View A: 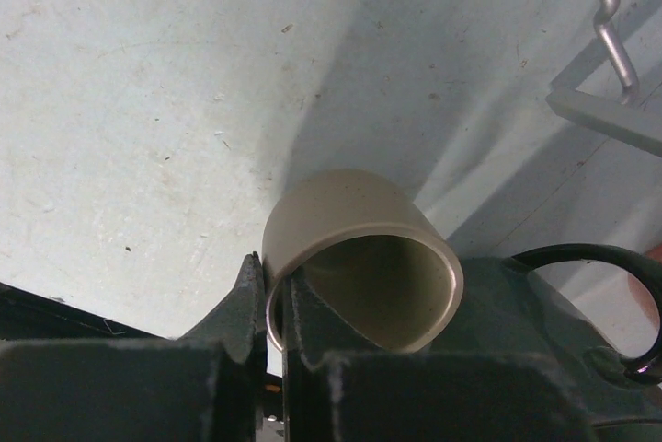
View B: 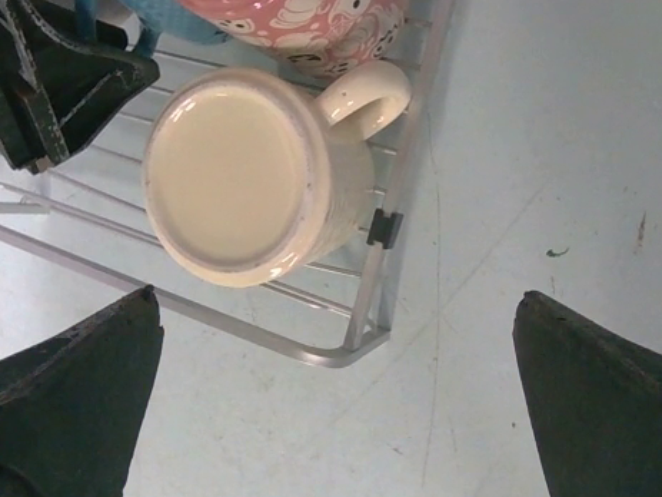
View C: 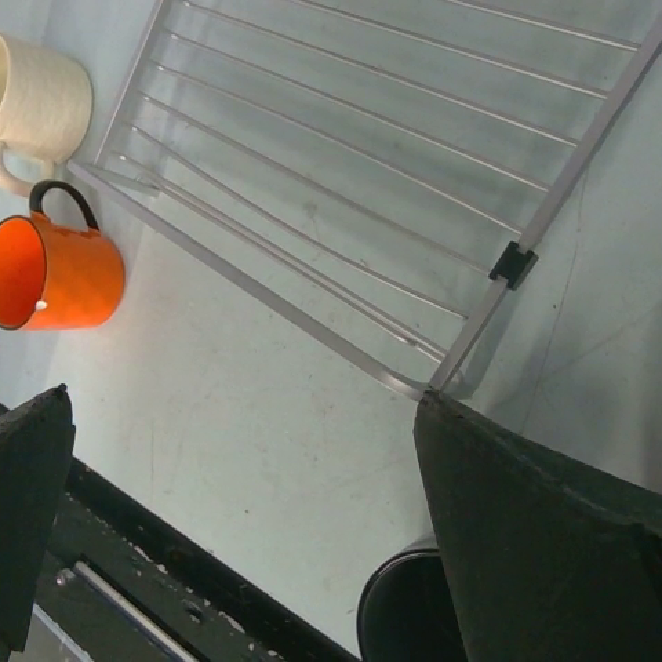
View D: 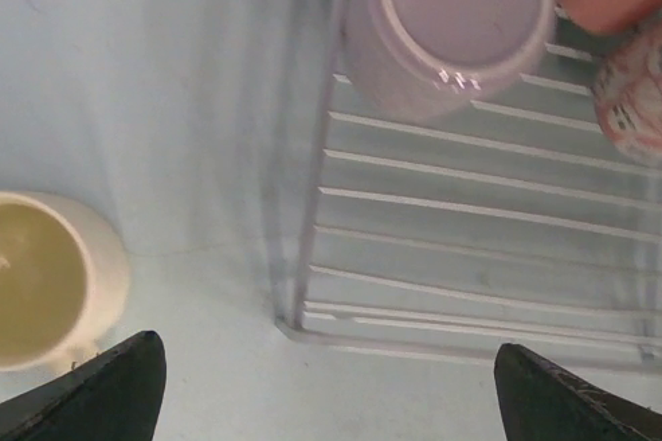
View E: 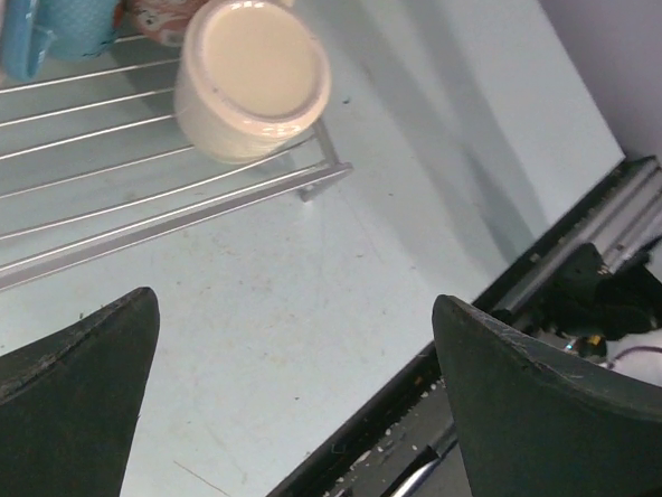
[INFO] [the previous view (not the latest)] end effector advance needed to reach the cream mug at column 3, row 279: 154 millimetres
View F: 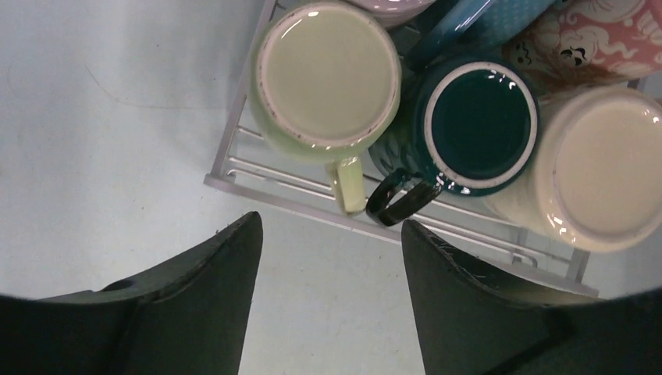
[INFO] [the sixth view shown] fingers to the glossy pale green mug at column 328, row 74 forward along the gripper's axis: 72 millimetres
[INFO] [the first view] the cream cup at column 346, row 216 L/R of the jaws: right
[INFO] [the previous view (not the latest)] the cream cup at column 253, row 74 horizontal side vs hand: left
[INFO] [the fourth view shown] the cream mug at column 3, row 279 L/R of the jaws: left
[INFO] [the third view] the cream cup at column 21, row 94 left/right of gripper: left
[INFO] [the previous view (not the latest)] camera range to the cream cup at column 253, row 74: 313 millimetres
